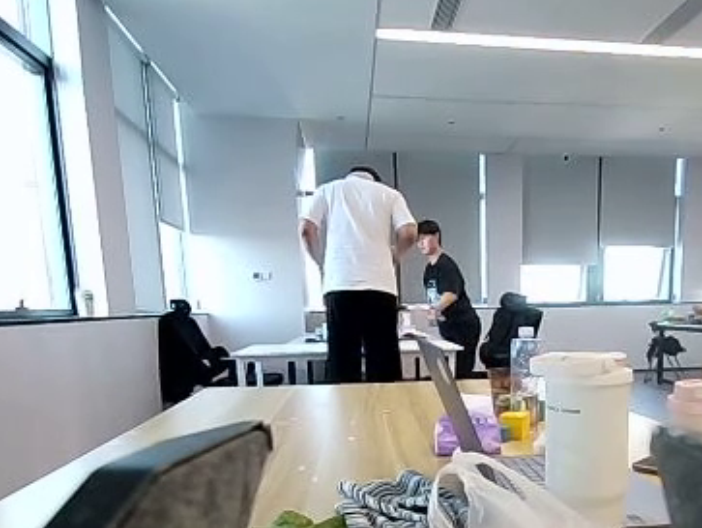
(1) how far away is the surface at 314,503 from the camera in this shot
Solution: ~67.2 cm
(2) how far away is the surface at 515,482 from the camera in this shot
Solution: ~45.4 cm
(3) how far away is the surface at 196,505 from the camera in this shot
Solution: ~7.2 cm
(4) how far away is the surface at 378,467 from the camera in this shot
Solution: ~82.8 cm
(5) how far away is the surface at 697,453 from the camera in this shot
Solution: ~6.9 cm
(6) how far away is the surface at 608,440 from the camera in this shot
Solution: ~52.1 cm
